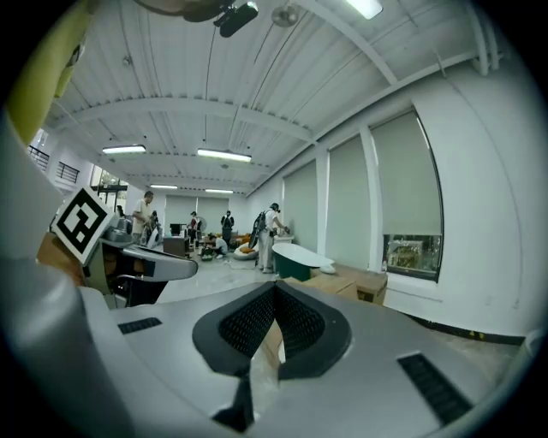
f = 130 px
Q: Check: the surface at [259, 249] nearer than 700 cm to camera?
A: yep
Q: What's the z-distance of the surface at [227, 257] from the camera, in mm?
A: ~3711 mm
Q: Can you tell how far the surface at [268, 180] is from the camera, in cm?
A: ~444.4 cm
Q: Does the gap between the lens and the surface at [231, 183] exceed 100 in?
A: yep
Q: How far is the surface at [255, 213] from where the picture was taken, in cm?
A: ~534.6 cm
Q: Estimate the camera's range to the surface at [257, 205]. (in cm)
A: ~534.2 cm
